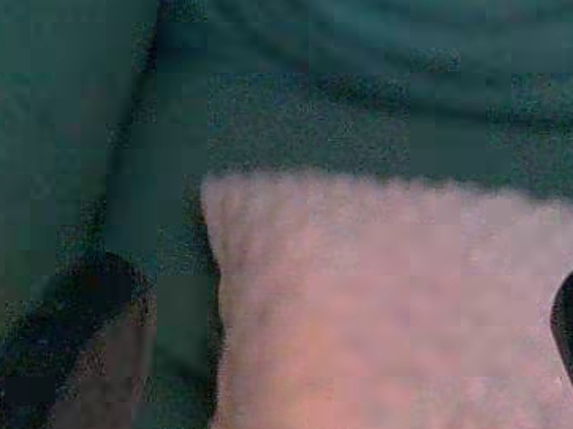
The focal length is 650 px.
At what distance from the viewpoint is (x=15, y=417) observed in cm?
6.5

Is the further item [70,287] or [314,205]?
[314,205]

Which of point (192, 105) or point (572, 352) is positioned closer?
point (572, 352)

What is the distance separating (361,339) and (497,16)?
297 mm

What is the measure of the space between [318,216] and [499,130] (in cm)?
21.6

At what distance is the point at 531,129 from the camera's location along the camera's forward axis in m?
0.444

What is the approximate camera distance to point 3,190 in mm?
212

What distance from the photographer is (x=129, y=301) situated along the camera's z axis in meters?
0.089

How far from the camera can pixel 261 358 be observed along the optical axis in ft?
0.772

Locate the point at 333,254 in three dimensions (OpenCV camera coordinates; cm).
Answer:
(1.9, 1.6, 25.4)

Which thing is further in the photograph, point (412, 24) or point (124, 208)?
point (412, 24)

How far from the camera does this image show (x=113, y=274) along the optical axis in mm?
94

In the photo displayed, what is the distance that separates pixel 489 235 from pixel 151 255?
156 millimetres

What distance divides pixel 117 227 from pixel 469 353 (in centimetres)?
18.3

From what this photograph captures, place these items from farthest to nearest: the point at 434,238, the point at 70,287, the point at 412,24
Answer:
the point at 412,24
the point at 434,238
the point at 70,287

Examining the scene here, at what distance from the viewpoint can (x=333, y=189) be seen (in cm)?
28.8

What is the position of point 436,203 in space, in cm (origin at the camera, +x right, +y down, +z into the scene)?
(6.5, -0.5, 27.9)

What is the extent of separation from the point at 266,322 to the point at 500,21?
0.974 ft

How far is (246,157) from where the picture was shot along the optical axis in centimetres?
36.7

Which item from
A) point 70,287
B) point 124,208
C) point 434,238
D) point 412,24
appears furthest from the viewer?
point 412,24

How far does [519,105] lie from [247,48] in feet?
0.652

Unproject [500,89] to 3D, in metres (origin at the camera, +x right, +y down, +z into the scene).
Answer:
(0.153, -0.089, 0.455)

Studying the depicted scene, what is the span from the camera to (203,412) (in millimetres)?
250
